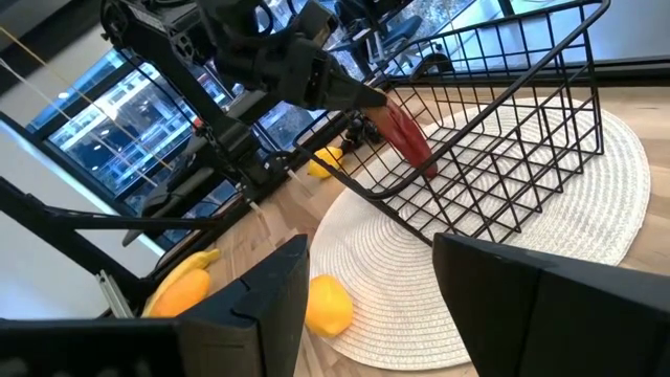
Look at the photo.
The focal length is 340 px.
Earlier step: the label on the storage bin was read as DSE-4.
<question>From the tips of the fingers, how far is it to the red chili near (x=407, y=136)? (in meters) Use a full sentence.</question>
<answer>The red chili near (x=407, y=136) sits 0.307 m from the gripper's fingertips.</answer>
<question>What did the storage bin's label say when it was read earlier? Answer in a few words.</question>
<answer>It said DSE-4.</answer>
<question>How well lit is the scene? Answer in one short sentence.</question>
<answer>The scene is brightly lit, and the tabletop is clearly visible.</answer>
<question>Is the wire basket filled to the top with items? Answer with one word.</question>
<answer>No</answer>
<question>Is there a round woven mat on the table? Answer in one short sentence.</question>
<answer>Yes, a round, pale woven mat lies on the table.</answer>
